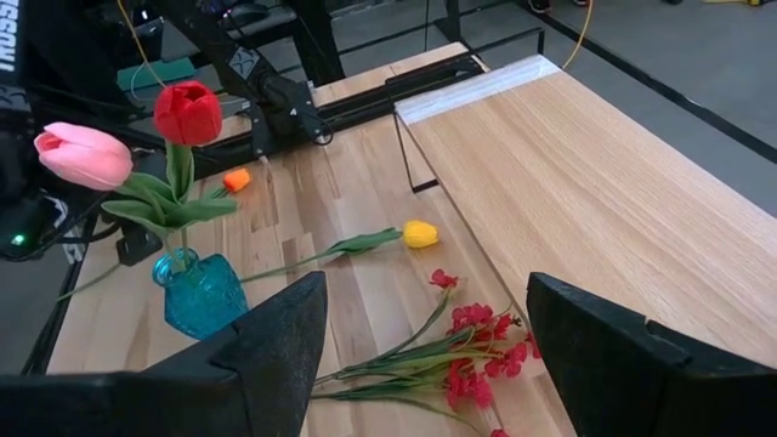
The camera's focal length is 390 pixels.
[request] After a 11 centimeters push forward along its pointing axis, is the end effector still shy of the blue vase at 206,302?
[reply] Yes
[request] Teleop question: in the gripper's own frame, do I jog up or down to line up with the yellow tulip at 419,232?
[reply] Down
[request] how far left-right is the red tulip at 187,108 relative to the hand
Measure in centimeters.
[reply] Left: 11.8 centimeters
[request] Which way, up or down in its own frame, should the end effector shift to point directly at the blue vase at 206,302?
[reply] Down
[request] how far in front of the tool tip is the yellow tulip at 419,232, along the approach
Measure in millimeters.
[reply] Approx. 361 millimeters
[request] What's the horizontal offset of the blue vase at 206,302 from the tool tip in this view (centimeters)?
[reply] Left: 20.9 centimeters
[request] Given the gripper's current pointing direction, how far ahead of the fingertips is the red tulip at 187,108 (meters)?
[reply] Approx. 0.111 meters
